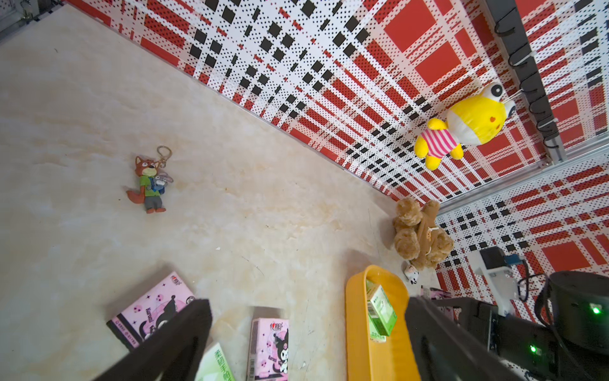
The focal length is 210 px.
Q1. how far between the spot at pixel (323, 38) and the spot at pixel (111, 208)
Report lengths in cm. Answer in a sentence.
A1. As the crow flies, the spot at pixel (323, 38) to the spot at pixel (111, 208) is 44.9 cm.

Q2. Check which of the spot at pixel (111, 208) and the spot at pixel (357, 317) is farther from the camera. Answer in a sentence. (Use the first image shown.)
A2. Comparing how far the spot at pixel (111, 208) and the spot at pixel (357, 317) are from the camera, the farther is the spot at pixel (357, 317).

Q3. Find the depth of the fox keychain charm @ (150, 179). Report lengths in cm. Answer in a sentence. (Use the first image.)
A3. The depth of the fox keychain charm @ (150, 179) is 30.1 cm.

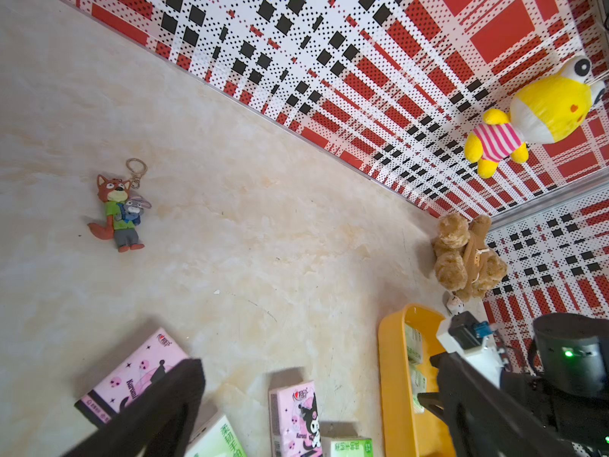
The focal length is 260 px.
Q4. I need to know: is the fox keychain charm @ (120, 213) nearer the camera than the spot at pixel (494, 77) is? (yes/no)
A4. Yes

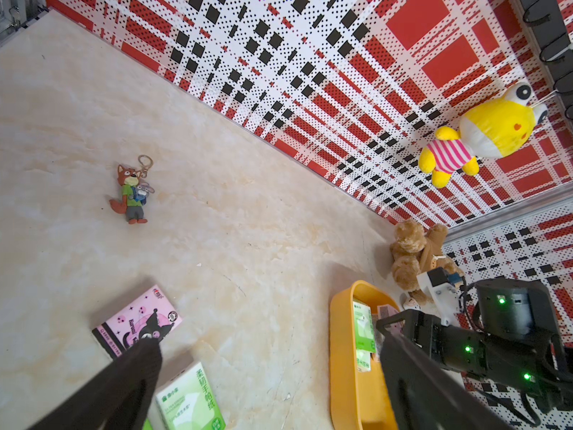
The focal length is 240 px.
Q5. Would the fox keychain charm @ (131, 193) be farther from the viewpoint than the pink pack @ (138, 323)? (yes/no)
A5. Yes

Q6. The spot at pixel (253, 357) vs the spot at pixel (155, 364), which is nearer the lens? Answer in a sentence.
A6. Measured from the camera, the closer of the spot at pixel (253, 357) and the spot at pixel (155, 364) is the spot at pixel (155, 364).

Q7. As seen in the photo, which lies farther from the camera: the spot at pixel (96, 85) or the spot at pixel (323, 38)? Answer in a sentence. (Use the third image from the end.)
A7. Comparing the spot at pixel (96, 85) with the spot at pixel (323, 38), the object at greater depth is the spot at pixel (323, 38).

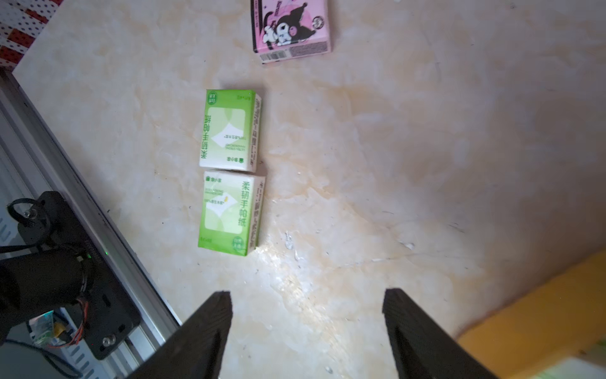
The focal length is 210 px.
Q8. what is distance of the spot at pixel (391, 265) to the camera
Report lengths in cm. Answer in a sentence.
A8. The spot at pixel (391, 265) lies at roughly 20.9 cm from the camera.

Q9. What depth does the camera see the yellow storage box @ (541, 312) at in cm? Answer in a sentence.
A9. The depth of the yellow storage box @ (541, 312) is 16.6 cm.

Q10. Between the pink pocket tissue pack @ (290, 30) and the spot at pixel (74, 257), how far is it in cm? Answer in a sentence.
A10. A straight line from the spot at pixel (74, 257) to the pink pocket tissue pack @ (290, 30) would be 33.8 cm long.

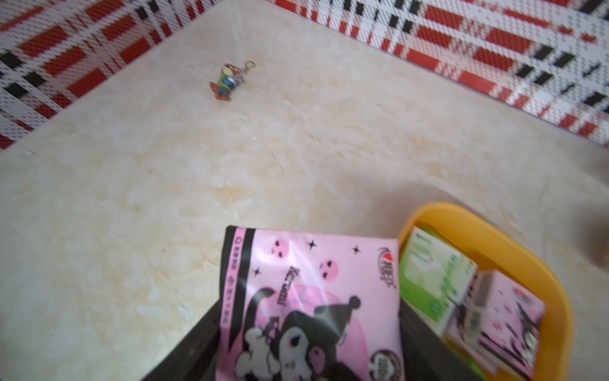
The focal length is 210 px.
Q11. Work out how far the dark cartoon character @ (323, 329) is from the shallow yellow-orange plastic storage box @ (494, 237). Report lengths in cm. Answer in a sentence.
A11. The shallow yellow-orange plastic storage box @ (494, 237) lies at a distance from the dark cartoon character @ (323, 329) of about 26.7 cm.

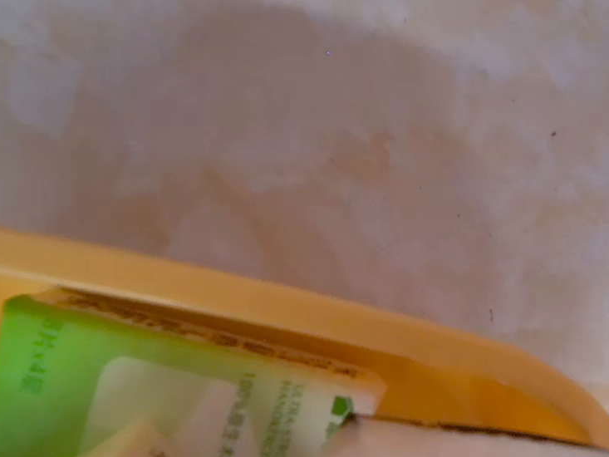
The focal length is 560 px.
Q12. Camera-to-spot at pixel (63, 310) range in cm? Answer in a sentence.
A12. Looking through the camera, the spot at pixel (63, 310) is about 12.3 cm away.

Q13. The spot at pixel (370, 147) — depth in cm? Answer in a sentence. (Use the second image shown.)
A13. The distance between the lens and the spot at pixel (370, 147) is 61.8 cm.

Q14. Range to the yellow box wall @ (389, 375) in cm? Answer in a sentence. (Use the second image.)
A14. From where the picture was taken, the yellow box wall @ (389, 375) is about 39.1 cm away.

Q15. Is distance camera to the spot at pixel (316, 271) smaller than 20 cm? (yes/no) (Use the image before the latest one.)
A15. Yes

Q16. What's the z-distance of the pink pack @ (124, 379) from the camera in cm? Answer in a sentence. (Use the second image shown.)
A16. The pink pack @ (124, 379) lies at roughly 22.4 cm from the camera.

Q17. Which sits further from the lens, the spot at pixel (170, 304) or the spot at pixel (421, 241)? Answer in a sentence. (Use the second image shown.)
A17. From the camera's viewpoint, the farther of the spot at pixel (421, 241) and the spot at pixel (170, 304) is the spot at pixel (421, 241).

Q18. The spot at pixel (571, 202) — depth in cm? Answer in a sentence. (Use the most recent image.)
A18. The range from the camera to the spot at pixel (571, 202) is 15.4 cm.

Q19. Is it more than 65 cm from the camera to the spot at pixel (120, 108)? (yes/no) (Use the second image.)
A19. No

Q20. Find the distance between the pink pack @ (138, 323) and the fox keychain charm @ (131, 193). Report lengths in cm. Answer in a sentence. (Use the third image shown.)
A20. The 3D distance between the pink pack @ (138, 323) and the fox keychain charm @ (131, 193) comes to 15.6 cm.

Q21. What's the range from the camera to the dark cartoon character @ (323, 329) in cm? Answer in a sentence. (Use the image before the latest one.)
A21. The camera's distance to the dark cartoon character @ (323, 329) comes out to 7.0 cm.

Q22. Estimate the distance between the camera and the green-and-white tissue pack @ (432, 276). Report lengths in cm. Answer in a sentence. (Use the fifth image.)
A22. Relative to the camera, the green-and-white tissue pack @ (432, 276) sits at a depth of 22.6 cm.

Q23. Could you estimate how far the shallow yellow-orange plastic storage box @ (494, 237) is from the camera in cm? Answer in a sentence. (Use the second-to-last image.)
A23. In camera coordinates, the shallow yellow-orange plastic storage box @ (494, 237) has a depth of 23.9 cm.

